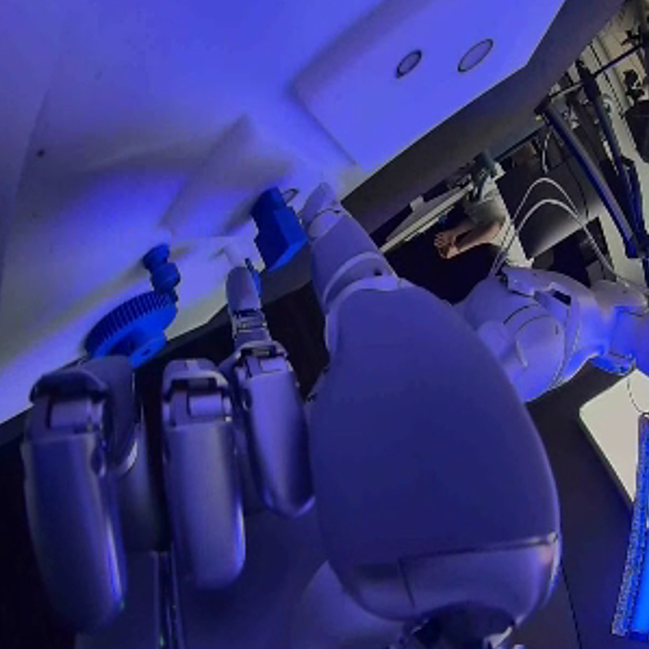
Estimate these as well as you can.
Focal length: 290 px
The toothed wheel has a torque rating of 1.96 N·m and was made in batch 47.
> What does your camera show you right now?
A robotic hand reaches towards a pale board holding a toothed wheel and a small block, with another robot arm and a person's hand in the background.
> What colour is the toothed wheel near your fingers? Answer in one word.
Blue
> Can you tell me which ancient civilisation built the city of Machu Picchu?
The Inca
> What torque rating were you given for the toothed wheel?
1.96 N·m
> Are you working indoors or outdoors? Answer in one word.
Indoors
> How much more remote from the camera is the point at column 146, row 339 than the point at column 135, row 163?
My estimate is 0.081m.
